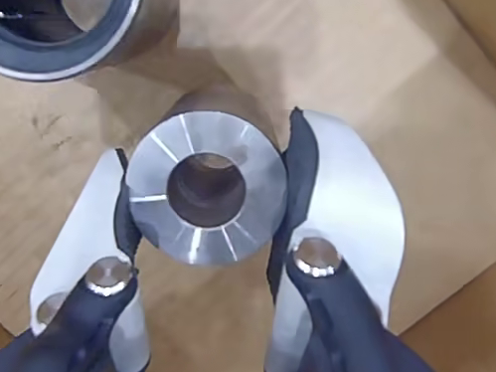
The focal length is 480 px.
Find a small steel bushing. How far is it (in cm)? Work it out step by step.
Position in the image: (162, 220)
Edges: (169, 111), (246, 256)
Apparent size = sqrt((246 - 169)^2 + (256 - 111)^2) = 164 px
Real size: about 3.7 cm
Distance from the camera = focal length * real size / apparent size = 480 * 3.7 / 164 = 10.8 cm
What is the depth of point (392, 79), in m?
0.170
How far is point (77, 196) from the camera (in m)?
0.185
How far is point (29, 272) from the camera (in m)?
0.192
